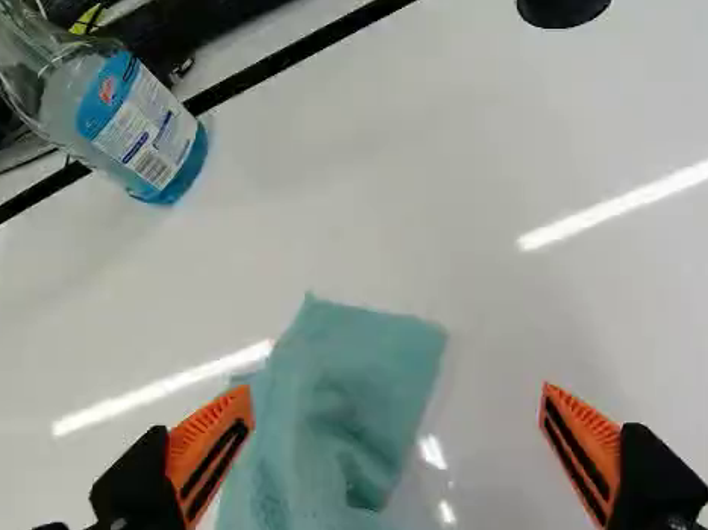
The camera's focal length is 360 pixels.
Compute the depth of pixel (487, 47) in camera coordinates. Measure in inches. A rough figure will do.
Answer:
Close to 15 inches.
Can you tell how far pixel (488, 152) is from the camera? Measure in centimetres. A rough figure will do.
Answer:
Estimated at 33 centimetres.
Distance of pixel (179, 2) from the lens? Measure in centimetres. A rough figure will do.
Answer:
54 centimetres.
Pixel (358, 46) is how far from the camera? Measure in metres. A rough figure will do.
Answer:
The camera is 0.44 metres from pixel (358, 46).
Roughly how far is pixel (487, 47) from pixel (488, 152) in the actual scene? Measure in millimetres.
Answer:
Approximately 128 millimetres.
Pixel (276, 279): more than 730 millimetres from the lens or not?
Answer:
no
